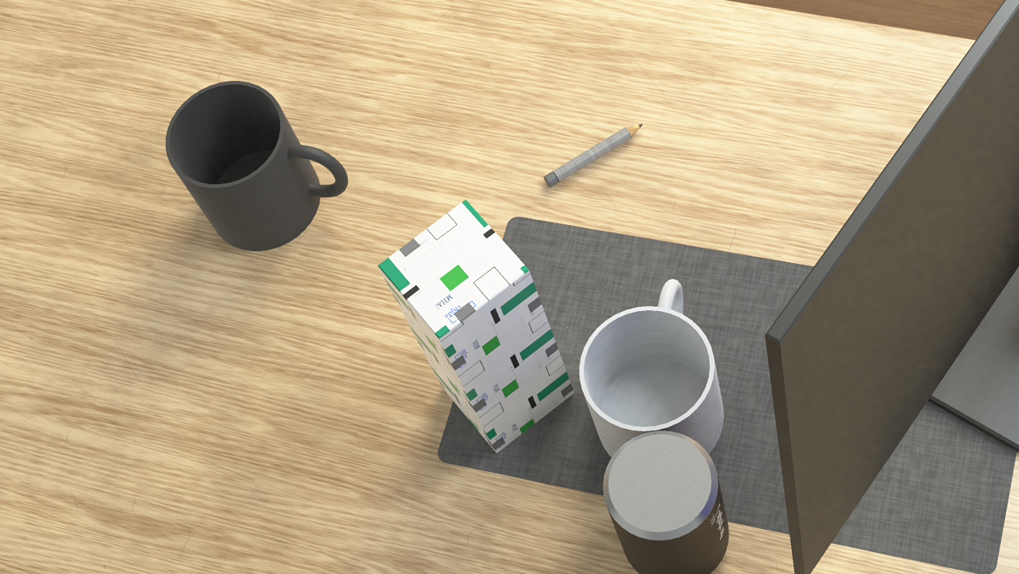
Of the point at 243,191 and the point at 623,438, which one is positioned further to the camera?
the point at 243,191

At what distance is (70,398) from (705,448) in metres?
0.487

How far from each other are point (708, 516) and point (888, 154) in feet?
1.165

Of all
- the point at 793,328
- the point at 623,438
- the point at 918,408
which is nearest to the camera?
the point at 793,328

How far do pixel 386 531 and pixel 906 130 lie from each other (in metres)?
0.486

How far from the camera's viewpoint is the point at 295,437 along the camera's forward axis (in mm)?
1372

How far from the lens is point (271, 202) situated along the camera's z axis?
1392 mm

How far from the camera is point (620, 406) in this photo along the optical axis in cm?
133.3

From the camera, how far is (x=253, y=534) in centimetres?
134.4

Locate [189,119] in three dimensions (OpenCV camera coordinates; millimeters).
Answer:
(-241, -126, 1405)

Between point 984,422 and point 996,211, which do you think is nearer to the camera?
point 996,211

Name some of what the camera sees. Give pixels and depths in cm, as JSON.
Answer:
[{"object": "can", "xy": [667, 505], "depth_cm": 118.3}, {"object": "box", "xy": [479, 324], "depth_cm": 117.9}]

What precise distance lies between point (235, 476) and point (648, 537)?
0.344m

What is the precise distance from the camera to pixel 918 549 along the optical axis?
1255mm

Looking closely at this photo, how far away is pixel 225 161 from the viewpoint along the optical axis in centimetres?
147.2

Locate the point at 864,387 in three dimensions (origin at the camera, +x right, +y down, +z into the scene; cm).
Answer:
(19.2, 5.4, 101.0)

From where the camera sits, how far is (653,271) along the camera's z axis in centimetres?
138.0

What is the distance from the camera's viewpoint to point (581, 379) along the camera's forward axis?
1254mm
